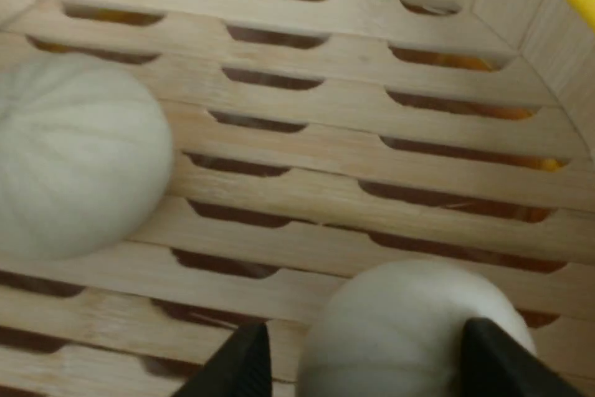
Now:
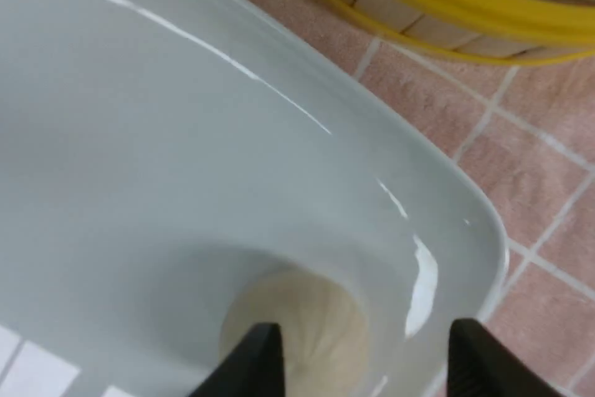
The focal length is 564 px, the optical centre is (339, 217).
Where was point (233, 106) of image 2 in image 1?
out of view
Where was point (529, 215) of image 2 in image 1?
out of view
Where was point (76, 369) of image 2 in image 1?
out of view
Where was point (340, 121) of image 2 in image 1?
out of view
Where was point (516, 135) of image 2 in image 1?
out of view
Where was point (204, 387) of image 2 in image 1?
on the gripper
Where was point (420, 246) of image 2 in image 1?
out of view
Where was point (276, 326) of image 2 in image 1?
on the gripper
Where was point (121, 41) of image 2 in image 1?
out of view
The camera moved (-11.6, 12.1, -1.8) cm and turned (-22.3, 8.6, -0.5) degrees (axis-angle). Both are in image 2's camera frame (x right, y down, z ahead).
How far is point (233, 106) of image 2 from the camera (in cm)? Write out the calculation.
In image 1: out of view, so can't triangulate
Depth ~ 19.2 cm
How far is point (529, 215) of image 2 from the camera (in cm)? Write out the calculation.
In image 1: out of view, so can't triangulate
Depth ~ 21.8 cm
